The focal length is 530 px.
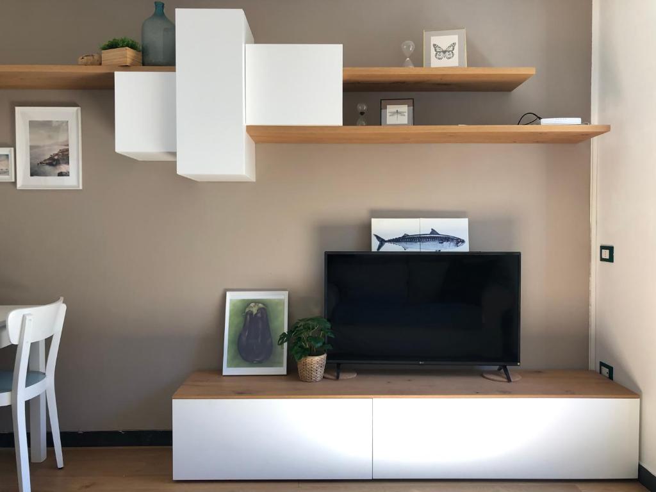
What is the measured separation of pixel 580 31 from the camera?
2789 mm

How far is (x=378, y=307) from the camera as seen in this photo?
8.85ft

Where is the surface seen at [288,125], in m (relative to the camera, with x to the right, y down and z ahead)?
(-0.18, -0.56, 2.43)

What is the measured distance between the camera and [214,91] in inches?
93.2

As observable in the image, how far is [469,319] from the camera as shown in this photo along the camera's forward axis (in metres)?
2.68

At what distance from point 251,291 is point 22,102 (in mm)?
1574

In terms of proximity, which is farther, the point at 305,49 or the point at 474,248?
the point at 474,248

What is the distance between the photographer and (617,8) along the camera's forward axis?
257 centimetres

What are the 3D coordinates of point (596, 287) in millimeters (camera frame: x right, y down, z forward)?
(1428, 220, 2809)

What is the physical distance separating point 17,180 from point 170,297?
101 cm

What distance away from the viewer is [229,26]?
2.35 metres

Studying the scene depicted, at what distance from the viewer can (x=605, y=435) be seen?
2.43 m

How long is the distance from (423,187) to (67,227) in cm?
192

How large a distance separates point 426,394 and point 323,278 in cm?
81

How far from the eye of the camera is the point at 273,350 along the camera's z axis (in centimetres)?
279

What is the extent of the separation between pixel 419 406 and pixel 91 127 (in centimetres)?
220

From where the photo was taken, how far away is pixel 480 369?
2.84m

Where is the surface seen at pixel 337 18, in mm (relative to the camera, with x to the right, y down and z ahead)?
(53, -1202, 2797)

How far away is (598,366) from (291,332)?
5.36ft
